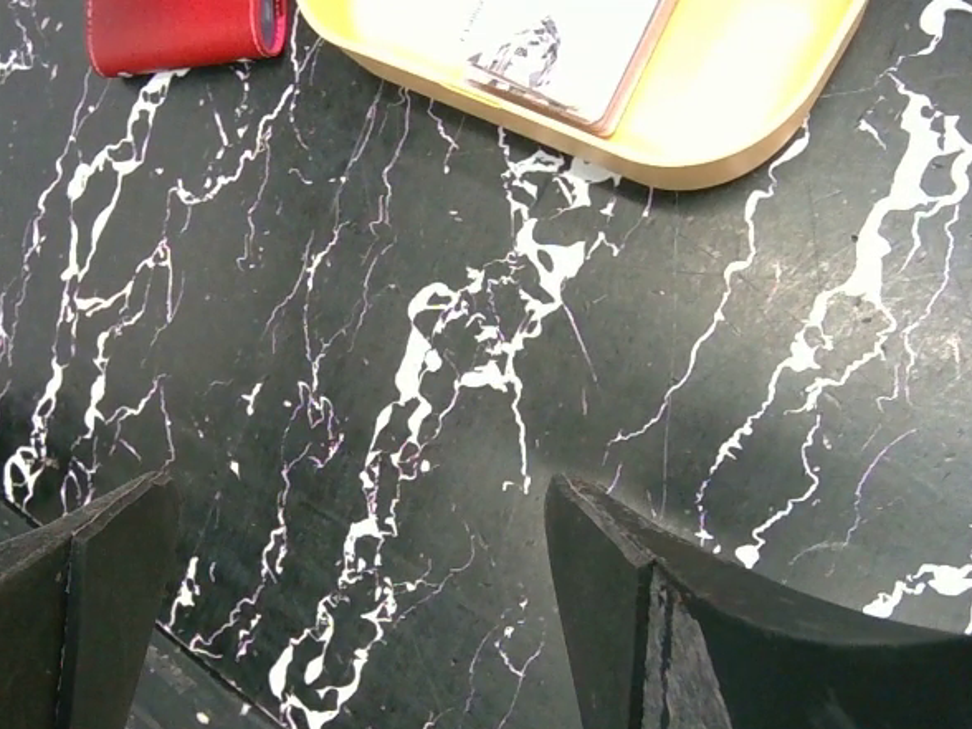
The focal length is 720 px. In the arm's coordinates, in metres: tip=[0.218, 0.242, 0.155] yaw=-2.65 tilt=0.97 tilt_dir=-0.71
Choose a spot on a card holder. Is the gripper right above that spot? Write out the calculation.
Card holder: at (147, 33)
Where the gripper would land: (543, 449)
Error right in the picture: about -0.172 m
Error up in the picture: about 0.189 m
Picture right, in the arm's axes = (cos(yaw), sin(yaw)) = (cos(-2.65), sin(-2.65)) = (-0.882, -0.472)
Picture up, in the arm's axes = (-sin(yaw), cos(yaw)) = (0.472, -0.882)
Move = error right * picture right + error up * picture up = -0.172 * (-0.882, -0.472) + 0.189 * (0.472, -0.882) = (0.241, -0.086) m
New position = tip + move = (0.218, 0.242) + (0.241, -0.086) = (0.459, 0.156) m
Distance to move = sqrt(0.241^2 + (-0.086)^2) = 0.256 m
Lined up (within 0.02 m)? 0.256 >= 0.02, so no
